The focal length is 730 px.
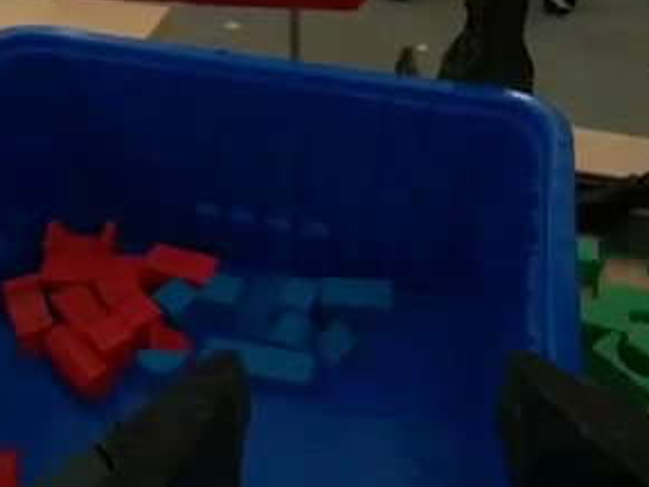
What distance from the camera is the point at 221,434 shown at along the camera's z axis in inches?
3.37

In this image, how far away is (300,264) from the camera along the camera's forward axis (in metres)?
0.624

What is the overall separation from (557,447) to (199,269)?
1.780 ft

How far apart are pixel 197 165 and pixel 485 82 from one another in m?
0.261

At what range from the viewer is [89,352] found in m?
0.554

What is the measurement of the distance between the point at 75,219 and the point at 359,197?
10.18 inches

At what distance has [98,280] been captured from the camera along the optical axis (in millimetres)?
603

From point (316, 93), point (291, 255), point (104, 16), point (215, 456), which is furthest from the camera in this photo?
point (104, 16)

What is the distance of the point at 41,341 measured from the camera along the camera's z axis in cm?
57.3

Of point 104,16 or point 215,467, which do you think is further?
point 104,16

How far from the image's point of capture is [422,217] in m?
0.570

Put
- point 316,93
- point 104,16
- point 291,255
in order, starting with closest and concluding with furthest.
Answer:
point 316,93 < point 291,255 < point 104,16

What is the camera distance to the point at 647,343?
0.583 m

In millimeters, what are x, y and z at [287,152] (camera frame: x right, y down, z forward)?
(-29, -70, 560)

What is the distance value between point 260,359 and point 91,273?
0.534ft

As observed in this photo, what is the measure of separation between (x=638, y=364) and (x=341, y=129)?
300 mm

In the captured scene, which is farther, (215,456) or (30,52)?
(30,52)

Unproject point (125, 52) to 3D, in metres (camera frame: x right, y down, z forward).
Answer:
(-0.150, -0.143, 0.547)

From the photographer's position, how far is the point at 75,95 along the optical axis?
572 millimetres

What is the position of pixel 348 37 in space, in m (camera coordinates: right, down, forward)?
(0.077, -0.691, 2.461)

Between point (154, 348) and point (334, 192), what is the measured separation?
18.7 cm

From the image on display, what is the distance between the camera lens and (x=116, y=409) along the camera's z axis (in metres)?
0.546
